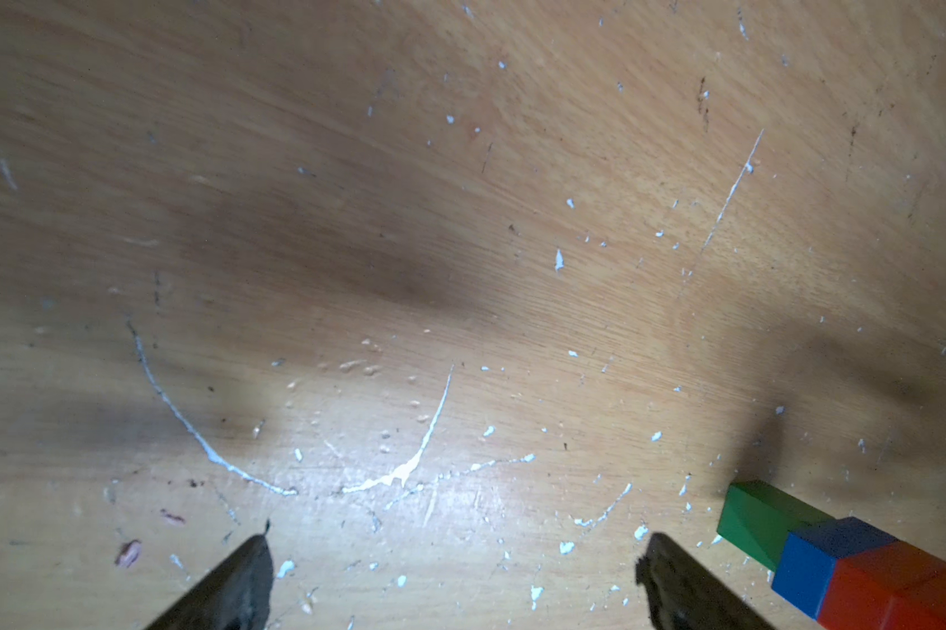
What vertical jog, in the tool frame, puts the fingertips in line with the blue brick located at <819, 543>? Down 3.0 inches.
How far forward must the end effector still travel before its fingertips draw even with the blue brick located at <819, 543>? 2.3 inches.
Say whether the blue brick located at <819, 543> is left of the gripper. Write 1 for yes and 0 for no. 0
